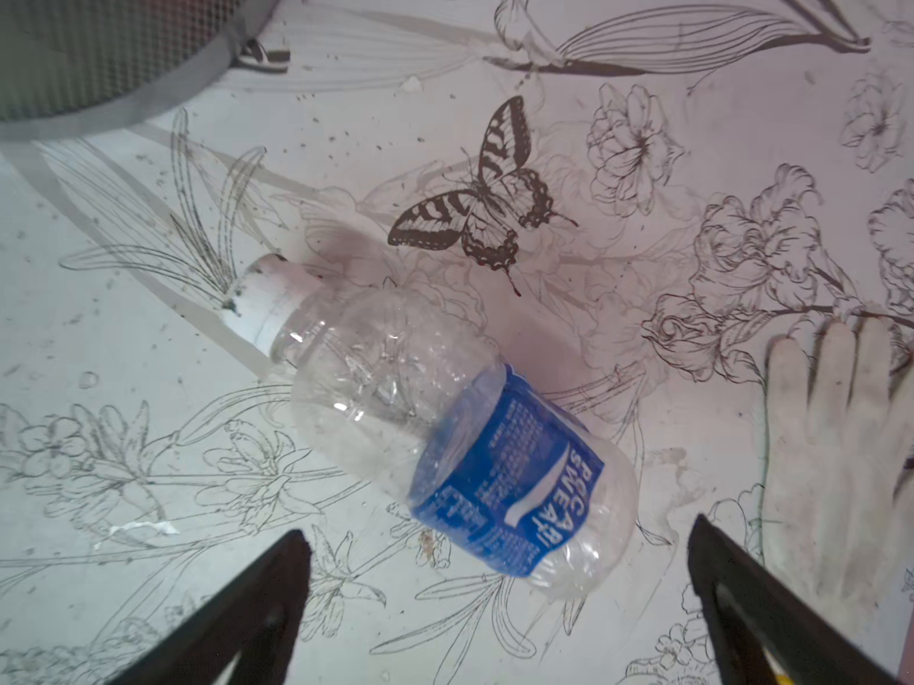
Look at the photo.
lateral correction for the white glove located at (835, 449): right: 206 mm
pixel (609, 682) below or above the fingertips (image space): below
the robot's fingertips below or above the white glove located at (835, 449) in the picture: below
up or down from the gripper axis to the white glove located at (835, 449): down
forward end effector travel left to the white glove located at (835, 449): 123 mm
